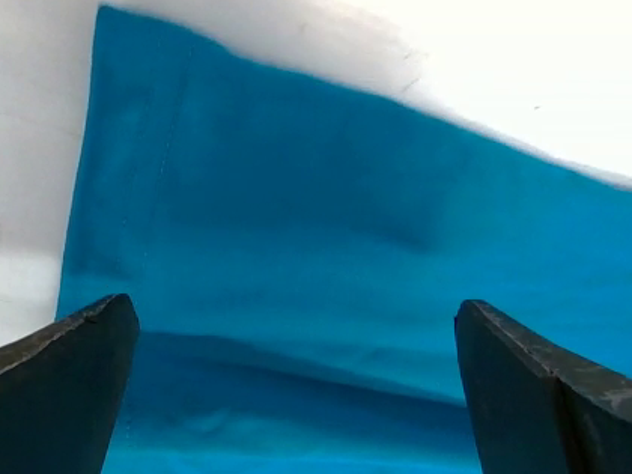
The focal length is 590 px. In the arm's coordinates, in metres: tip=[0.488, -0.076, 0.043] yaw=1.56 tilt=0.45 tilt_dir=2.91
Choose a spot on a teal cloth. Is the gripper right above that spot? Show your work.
Teal cloth: pixel (416, 241)
Spot straight below the gripper: (287, 272)
Gap right in the image ≈ 0.037 m
Gap up in the image ≈ 0.008 m
Image right, in the arm's axes = (cos(yaw), sin(yaw)) = (cos(1.56), sin(1.56)) = (0.011, 1.000)
Image up, in the arm's axes = (-sin(yaw), cos(yaw)) = (-1.000, 0.011)
Move = gap right · image right + gap up · image up = 0.037 · (0.011, 1.000) + 0.008 · (-1.000, 0.011) = (-0.008, 0.037) m
Target = tip + move = (0.488, -0.076) + (-0.008, 0.037) = (0.480, -0.039) m
Distance to move = √((-0.008)² + 0.037²) = 0.038 m
Lined up (within 0.02 m)? 0.038 ≥ 0.02, so no
